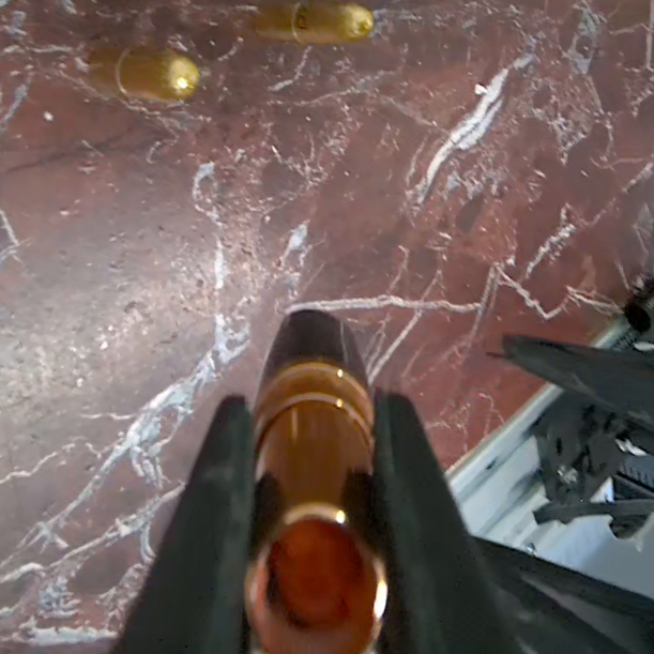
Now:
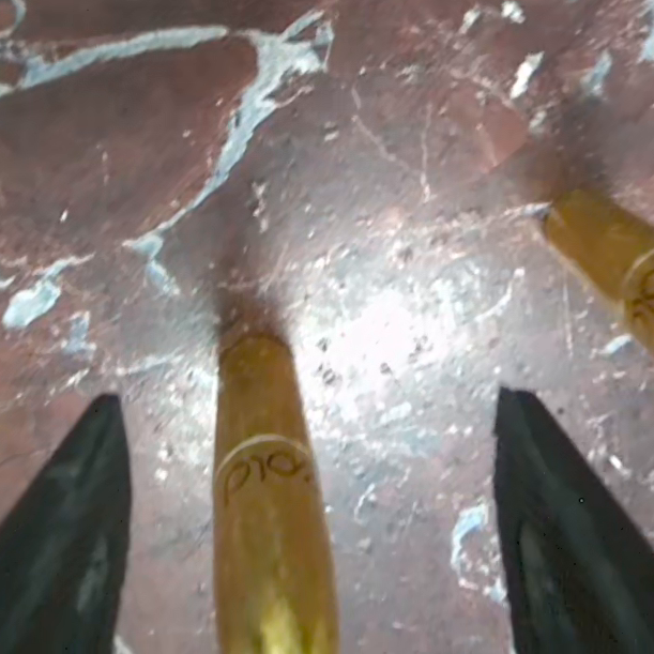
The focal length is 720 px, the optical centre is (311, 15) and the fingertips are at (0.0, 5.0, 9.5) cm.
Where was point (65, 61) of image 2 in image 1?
out of view
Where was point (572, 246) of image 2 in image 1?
[266, 26]
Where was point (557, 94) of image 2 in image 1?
out of view
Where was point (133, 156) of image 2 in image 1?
out of view
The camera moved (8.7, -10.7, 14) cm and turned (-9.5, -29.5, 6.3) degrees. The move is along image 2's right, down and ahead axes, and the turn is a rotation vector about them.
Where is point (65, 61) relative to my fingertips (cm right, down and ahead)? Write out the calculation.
Match in image 1: out of view, so can't triangulate
Depth ~ 15.1 cm
Right of the camera = (x - centre x) * depth / focal length = (65 - 311) * 15.1 / 720 = -5.2 cm
Down from the camera = (y - centre y) * depth / focal length = (61 - 15) * 15.1 / 720 = 1.0 cm
From the fingertips = (right, down, depth) - fingertips = (-5.2, 1.0, 15.1) - (0.0, 5.0, 9.5) = (-5.2, -4.0, 5.6) cm
Between the fingers? no
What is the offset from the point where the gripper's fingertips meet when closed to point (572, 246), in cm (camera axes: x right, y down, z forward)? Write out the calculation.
Match in image 1: (266, 26)
Lens distortion: small
With the camera's turn undone = (266, 26) rotated by (9.5, 29.5, -6.3) degrees = (657, -119)
Shift in y = -119 - 246 = -365 px
Pixels from centre = -119 - 15 = -134 px
Depth = (focal length * move down - pixels from centre * move ahead) / shift = (720 * (-10.7) - (-134) * 14) / (-365) = (-7704 - (-1876)) / (-365) = -5828 / (-365) = 16.0 cm
Right of the camera ~ 5.8 cm
Down from the camera ~ 4.8 cm
From the fingertips = (right, down, depth) - fingertips = (5.8, 4.8, 16.0) - (0.0, 5.0, 9.5) = (5.8, -0.2, 6.5) cm
Between the fingers? no
